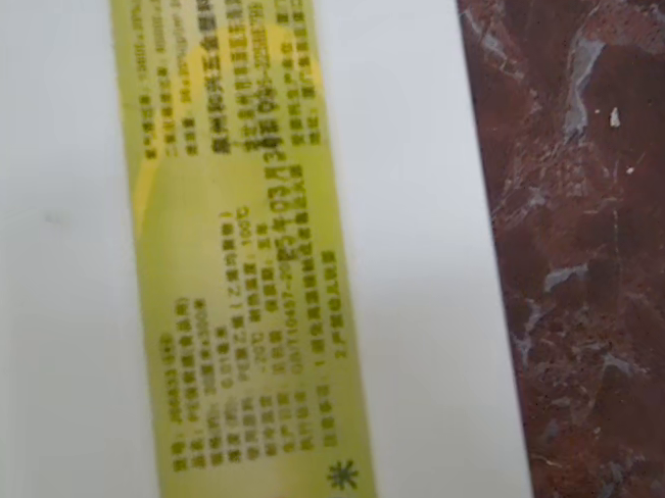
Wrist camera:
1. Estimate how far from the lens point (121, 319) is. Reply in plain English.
The distance between the lens and point (121, 319) is 3.6in.
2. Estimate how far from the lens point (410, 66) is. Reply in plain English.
The distance between the lens and point (410, 66) is 4.0in.
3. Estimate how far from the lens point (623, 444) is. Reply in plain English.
The distance between the lens and point (623, 444) is 7.7in.
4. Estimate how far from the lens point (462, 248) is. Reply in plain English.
The distance between the lens and point (462, 248) is 3.8in.
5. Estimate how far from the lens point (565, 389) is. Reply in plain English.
The distance between the lens and point (565, 389) is 7.7in.
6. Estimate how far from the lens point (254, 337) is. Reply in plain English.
The distance between the lens and point (254, 337) is 3.6in.
